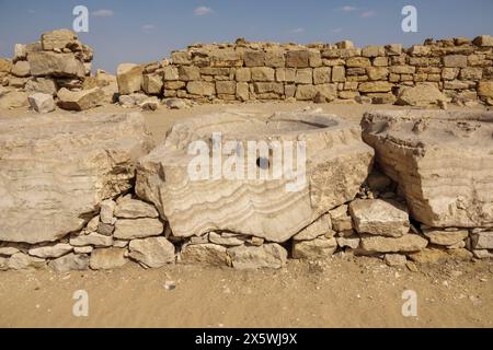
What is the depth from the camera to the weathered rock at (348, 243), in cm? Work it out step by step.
Edge pixels: (337, 242), (359, 243)
Actual size parallel to the image plane ≈ 16.7 cm
Apparent size = √((359 - 337)² + (243 - 242)²) = 22 px
Focal length ≈ 360 px
Distance from the camera = focal length · actual size / apparent size = 360 · 16.7 / 22 = 273.3 cm
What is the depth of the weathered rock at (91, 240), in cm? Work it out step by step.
Edge pixels: (69, 239), (113, 240)
Actual size parallel to the image plane ≈ 32.8 cm
Apparent size = √((113 - 69)² + (240 - 239)²) = 44 px
Distance from the camera = focal length · actual size / apparent size = 360 · 32.8 / 44 = 268.4 cm
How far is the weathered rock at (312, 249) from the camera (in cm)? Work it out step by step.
Edge pixels: (291, 251), (337, 245)
Actual size parallel to the image plane ≈ 34.5 cm
Apparent size = √((337 - 291)² + (251 - 245)²) = 46 px
Distance from the camera = focal length · actual size / apparent size = 360 · 34.5 / 46 = 270.0 cm
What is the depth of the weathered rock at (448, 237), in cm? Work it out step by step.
Edge pixels: (423, 234), (468, 233)
Actual size parallel to the image plane ≈ 32.1 cm
Apparent size = √((468 - 423)² + (234 - 233)²) = 45 px
Distance from the camera = focal length · actual size / apparent size = 360 · 32.1 / 45 = 256.8 cm
